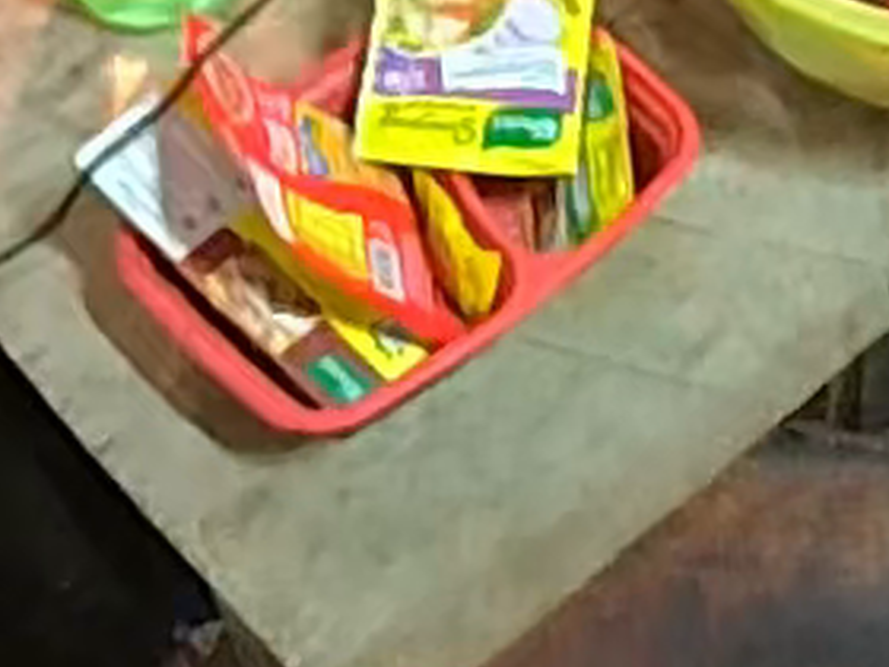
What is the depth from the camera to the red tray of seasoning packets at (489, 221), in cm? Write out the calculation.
Edge pixels: (217, 400), (638, 53)
True span parallel to the image plane ≈ 21.8 cm
Span in the image = √((638 - 217)² + (400 - 53)²) = 546 px
Focal length ≈ 1800 px
Depth = focal length · true span / span in the image = 1800 · 21.8 / 546 = 71.9 cm
